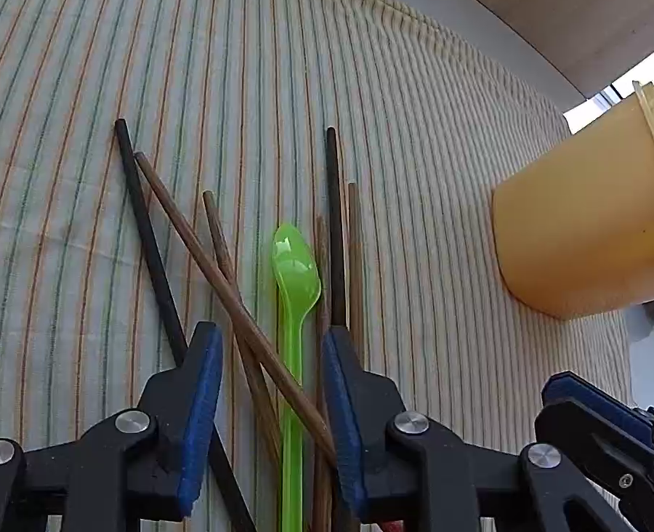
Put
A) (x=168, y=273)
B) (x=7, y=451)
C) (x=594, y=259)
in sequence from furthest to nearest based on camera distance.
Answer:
1. (x=594, y=259)
2. (x=168, y=273)
3. (x=7, y=451)

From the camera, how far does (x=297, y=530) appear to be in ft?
0.458

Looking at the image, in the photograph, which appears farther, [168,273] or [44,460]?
[168,273]

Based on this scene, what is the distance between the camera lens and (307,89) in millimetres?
226

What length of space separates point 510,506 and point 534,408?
9.13 inches

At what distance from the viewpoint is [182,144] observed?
0.172m

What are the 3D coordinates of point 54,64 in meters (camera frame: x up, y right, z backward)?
(0.081, -0.110, -0.145)

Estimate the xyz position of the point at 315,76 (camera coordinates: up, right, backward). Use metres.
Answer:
(0.104, -0.004, -0.233)

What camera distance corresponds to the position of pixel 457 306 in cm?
24.6

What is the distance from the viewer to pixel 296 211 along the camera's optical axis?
19.8 centimetres

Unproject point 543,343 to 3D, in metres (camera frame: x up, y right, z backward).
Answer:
(-0.058, 0.159, -0.297)

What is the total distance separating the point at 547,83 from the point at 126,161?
57.8 cm

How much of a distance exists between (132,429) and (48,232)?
92mm

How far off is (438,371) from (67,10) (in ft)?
0.826

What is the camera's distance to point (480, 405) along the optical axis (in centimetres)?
23.7

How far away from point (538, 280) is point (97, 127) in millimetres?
259

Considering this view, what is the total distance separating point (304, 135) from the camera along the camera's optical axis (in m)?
0.214

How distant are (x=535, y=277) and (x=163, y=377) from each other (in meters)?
0.241

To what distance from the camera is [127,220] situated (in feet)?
0.494

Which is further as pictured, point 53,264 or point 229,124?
point 229,124

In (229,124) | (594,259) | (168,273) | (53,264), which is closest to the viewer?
(53,264)

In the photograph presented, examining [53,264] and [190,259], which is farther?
[190,259]

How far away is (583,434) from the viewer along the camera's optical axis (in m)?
0.122
